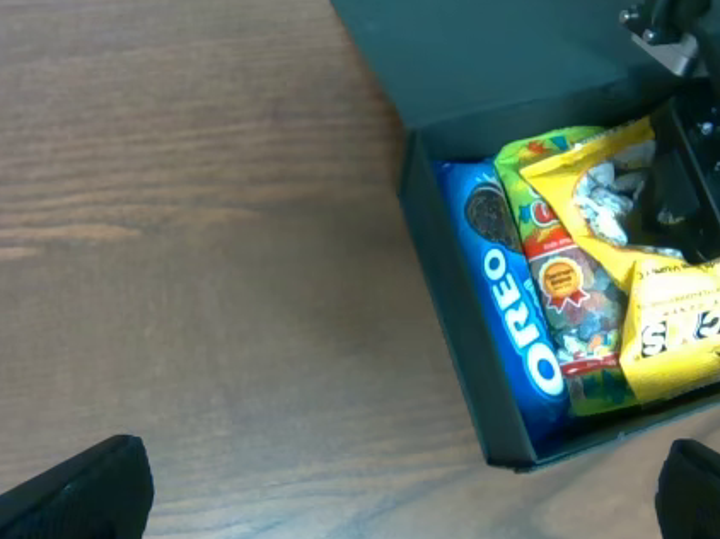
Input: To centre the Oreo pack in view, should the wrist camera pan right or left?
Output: right
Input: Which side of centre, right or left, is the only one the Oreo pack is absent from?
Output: left
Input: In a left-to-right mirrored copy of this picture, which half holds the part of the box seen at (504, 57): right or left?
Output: left
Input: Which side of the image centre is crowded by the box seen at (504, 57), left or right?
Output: right
